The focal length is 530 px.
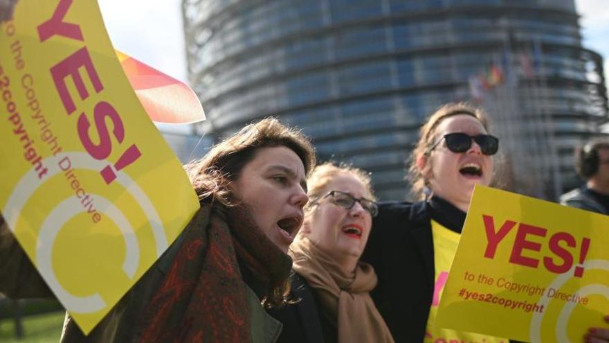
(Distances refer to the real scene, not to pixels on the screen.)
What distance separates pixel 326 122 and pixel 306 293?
57983 mm

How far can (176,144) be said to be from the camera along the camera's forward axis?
34.2 metres

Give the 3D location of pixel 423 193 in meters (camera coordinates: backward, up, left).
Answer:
(-2.95, -0.12, -0.67)

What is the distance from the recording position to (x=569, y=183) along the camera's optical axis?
56.4 meters

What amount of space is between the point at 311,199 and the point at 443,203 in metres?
0.68

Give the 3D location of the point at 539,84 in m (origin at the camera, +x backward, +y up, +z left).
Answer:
(-55.81, 9.25, -24.92)

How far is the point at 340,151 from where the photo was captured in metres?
58.8

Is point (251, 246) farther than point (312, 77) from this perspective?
No

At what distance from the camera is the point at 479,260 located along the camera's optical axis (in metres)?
1.92

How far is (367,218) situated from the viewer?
2594mm

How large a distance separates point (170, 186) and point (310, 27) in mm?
60228

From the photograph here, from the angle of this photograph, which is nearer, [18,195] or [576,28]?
[18,195]

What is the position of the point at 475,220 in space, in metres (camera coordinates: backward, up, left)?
(-1.91, -0.18, -0.62)

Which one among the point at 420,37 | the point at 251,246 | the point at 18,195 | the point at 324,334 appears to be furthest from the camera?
the point at 420,37

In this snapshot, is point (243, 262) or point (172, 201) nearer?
point (172, 201)

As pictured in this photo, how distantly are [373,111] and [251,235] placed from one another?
57226 millimetres

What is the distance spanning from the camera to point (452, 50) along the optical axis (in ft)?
187

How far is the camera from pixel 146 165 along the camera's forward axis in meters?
1.33

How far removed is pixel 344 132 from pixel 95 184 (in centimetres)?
5828

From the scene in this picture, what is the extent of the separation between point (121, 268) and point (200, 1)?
2867 inches

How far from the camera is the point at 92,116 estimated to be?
1.22 meters

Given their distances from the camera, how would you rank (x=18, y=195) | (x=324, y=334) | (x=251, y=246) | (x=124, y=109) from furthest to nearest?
1. (x=324, y=334)
2. (x=251, y=246)
3. (x=124, y=109)
4. (x=18, y=195)

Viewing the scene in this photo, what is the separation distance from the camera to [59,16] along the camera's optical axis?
1.17 metres
